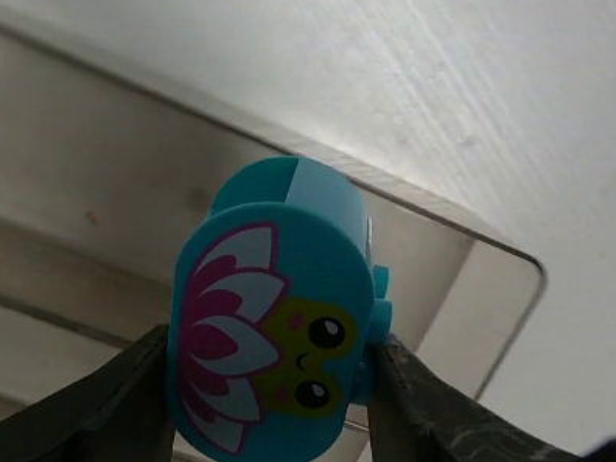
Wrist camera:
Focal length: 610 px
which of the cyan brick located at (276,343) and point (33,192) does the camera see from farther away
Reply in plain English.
In this photo, of the cyan brick located at (276,343) and point (33,192), the more distant one is point (33,192).

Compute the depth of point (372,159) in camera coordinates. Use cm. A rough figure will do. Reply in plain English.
Point (372,159) appears at a camera distance of 25 centimetres.

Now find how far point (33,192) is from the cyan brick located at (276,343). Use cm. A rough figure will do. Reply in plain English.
The Euclidean distance from the cyan brick located at (276,343) to point (33,192) measures 16 centimetres.

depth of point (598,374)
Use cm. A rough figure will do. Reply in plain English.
Point (598,374) has a depth from the camera of 28 centimetres.

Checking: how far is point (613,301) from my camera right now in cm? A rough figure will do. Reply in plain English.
As far as I can tell, point (613,301) is 27 centimetres from the camera.

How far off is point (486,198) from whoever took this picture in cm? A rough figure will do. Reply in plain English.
Looking through the camera, point (486,198) is about 25 centimetres away.

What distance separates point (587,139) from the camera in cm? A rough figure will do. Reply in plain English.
The distance between the lens and point (587,139) is 25 centimetres.

